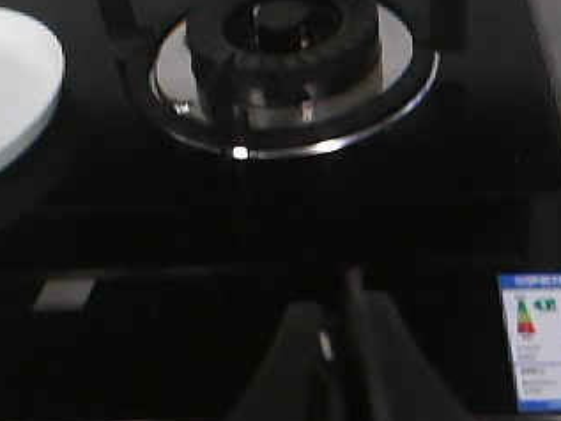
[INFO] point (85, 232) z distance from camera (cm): 42
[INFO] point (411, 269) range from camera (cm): 38
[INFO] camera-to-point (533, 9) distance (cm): 52
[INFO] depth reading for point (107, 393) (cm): 36
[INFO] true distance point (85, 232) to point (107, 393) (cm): 9
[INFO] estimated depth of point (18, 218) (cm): 43
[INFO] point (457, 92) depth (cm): 46
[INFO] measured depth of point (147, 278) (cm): 40
